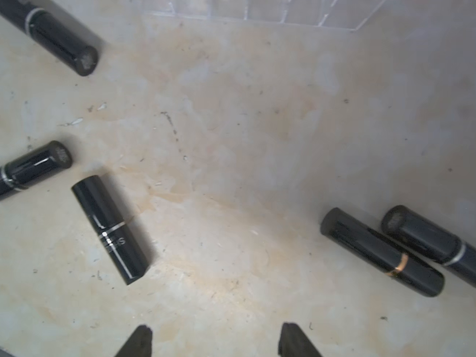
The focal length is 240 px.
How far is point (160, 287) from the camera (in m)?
0.186
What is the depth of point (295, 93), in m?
0.162
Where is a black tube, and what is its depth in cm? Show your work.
Pixel: (382, 252)
Edge pixels: (375, 266), (391, 240)
Span in the image = sqrt((391 - 375)^2 + (266 - 240)^2) = 31 px
Physical span ≈ 1.9 cm
Depth = focal length * physical span / span in the image = 240 * 1.9 / 31 = 14.7 cm
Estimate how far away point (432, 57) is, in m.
0.153
